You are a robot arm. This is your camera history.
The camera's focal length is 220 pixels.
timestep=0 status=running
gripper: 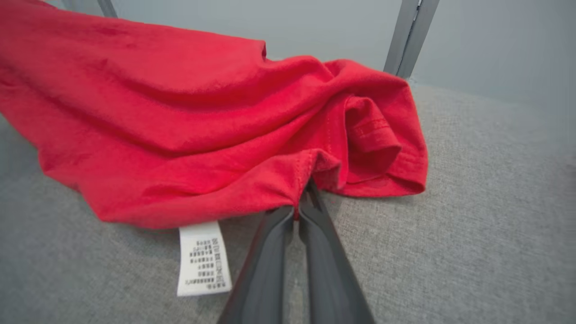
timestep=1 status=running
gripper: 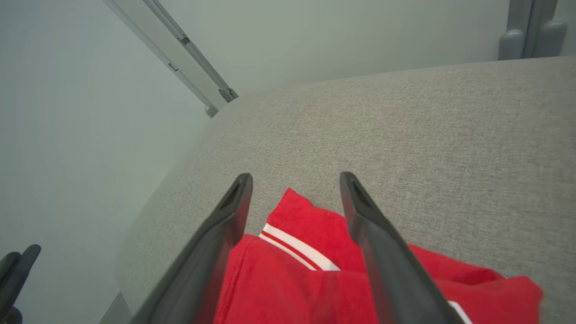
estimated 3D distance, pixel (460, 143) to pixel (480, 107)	43 millimeters
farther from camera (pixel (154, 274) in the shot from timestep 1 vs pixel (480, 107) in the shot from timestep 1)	pixel (154, 274) in the shot from timestep 1
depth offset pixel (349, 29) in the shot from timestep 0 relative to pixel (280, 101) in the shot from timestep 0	392 millimeters
